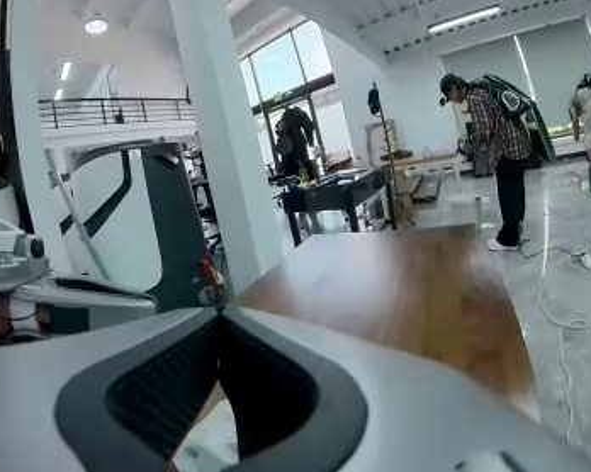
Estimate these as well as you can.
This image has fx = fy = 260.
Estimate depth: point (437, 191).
4.16m
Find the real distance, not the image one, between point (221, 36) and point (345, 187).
1.06m
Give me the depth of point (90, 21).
3.09m
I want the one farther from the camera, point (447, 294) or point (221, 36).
point (221, 36)
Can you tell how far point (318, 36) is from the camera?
5.33m
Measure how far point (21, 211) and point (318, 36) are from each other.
6.90m
